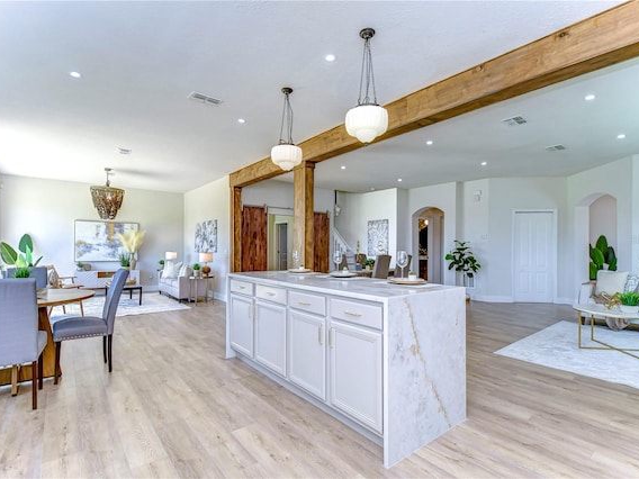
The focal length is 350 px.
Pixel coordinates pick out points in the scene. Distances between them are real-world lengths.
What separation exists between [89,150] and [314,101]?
14.3 feet

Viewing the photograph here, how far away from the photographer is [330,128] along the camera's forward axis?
15.4 feet

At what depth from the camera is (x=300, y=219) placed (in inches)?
211

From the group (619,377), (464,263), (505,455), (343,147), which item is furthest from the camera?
(464,263)

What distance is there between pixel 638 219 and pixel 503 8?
5.82 meters

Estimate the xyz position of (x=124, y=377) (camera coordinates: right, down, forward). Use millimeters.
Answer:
(-1917, 1353, 3367)

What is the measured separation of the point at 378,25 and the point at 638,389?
12.6 ft

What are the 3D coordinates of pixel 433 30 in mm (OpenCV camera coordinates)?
(847, -1551, 2602)

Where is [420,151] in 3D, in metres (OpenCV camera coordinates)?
(1.69, -1.48, 5.87)

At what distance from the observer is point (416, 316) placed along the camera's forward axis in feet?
7.26

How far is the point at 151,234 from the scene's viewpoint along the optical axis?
987 cm

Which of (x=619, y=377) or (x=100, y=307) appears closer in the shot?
(x=619, y=377)

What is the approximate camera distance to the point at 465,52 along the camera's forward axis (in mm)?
2884

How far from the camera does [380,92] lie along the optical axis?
11.9 ft

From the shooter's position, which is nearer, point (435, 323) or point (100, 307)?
point (435, 323)

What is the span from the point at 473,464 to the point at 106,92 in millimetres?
4546

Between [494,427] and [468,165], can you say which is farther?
[468,165]

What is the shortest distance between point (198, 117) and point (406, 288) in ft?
11.2

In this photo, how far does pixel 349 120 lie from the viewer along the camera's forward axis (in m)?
2.86

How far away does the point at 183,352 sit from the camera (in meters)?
4.17

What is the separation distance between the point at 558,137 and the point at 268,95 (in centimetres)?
427

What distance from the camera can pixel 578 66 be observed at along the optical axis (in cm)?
254

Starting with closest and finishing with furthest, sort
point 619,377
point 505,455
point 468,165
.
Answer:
point 505,455 → point 619,377 → point 468,165
